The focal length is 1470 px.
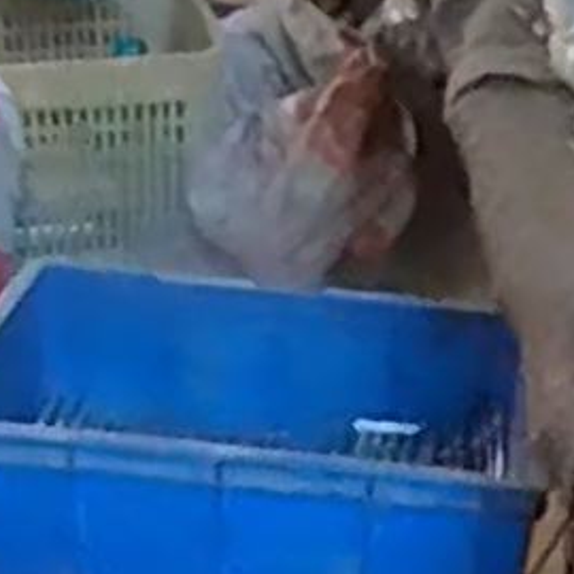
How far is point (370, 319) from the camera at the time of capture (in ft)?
3.831

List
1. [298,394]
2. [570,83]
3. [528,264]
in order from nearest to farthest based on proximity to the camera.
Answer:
1. [528,264]
2. [570,83]
3. [298,394]

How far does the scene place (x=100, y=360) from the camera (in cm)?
114.6

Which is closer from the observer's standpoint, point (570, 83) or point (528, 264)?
point (528, 264)

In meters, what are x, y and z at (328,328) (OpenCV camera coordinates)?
(0.032, 0.033, 1.163)

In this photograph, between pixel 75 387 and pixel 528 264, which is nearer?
pixel 528 264

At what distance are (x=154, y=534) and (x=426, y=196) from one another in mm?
1153

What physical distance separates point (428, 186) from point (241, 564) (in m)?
1.128

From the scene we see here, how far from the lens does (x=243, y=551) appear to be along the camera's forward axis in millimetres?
908

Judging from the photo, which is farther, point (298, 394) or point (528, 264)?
point (298, 394)

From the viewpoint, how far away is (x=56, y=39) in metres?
2.022

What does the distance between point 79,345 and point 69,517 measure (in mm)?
259

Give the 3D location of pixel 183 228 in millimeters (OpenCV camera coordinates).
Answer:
(-133, -75, 1902)

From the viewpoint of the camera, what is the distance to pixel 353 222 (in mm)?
1903

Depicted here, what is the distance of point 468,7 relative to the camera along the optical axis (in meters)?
1.236

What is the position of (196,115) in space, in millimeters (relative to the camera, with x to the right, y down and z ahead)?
(-118, -221, 1928)

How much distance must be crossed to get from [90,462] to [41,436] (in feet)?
0.113

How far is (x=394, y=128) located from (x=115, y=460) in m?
1.024

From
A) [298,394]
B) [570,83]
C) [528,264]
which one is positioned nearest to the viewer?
[528,264]

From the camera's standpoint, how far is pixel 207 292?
1.144m

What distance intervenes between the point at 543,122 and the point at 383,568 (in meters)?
0.329

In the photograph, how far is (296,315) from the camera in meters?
1.161

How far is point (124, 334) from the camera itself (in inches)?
44.84
